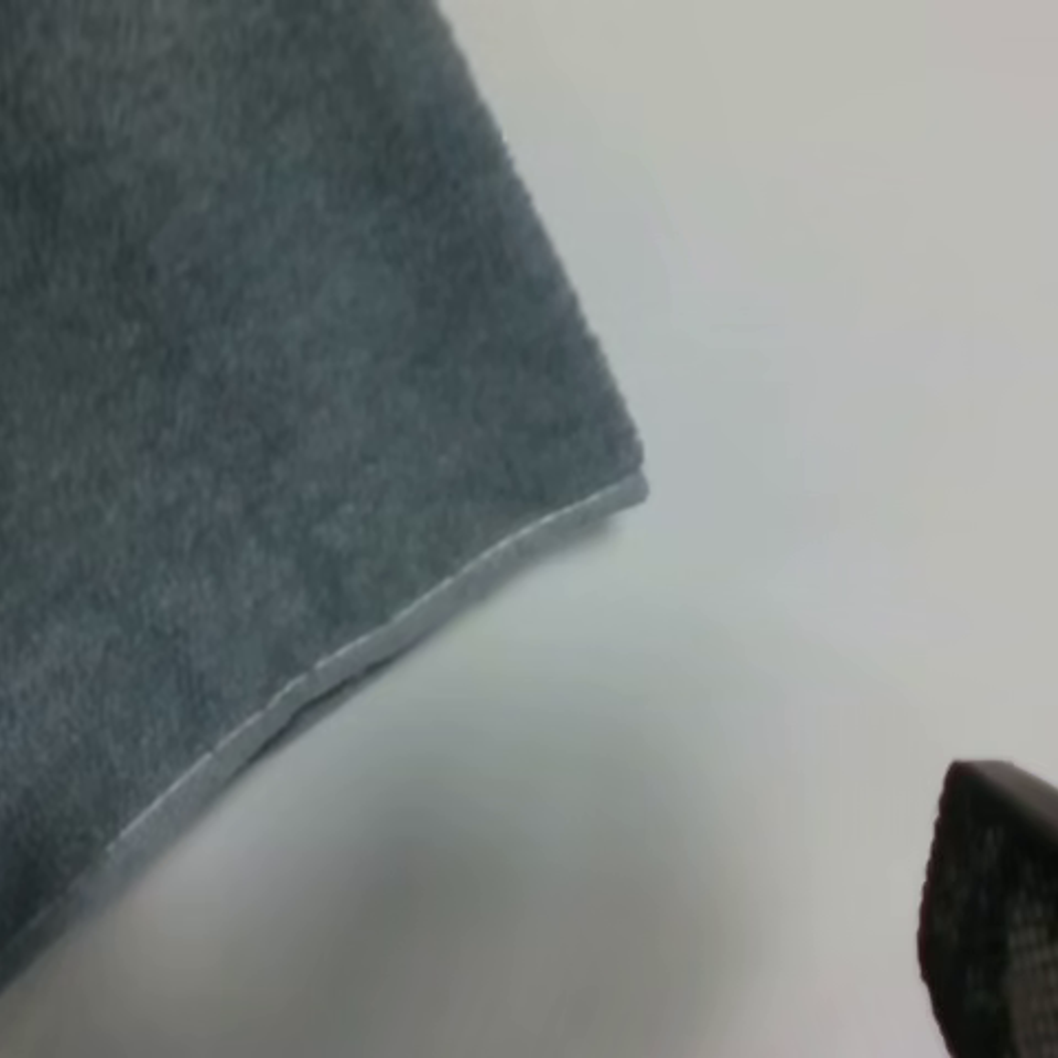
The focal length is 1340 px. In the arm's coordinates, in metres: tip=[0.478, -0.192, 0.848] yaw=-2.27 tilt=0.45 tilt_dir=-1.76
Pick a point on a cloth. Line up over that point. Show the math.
Cloth: pixel (128, 358)
Going straight down, the gripper lands at: (106, 609)
Offset right in the picture ≈ 0.004 m
Offset up in the picture ≈ 0.040 m
Picture right, in the arm's axes = (cos(yaw), sin(yaw)) = (cos(-2.27), sin(-2.27)) = (-0.644, -0.765)
Picture up, in the arm's axes = (-sin(yaw), cos(yaw)) = (0.765, -0.644)
Move = offset right · picture right + offset up · picture up = 0.004 · (-0.644, -0.765) + 0.040 · (0.765, -0.644) = (0.028, -0.029) m
Target = tip + move = (0.478, -0.192) + (0.028, -0.029) = (0.506, -0.221) m
Length of the move = √(0.028² + (-0.029)²) = 0.040 m
Lined up before moving (within 0.02 m)? 0.040 ≥ 0.02, so no
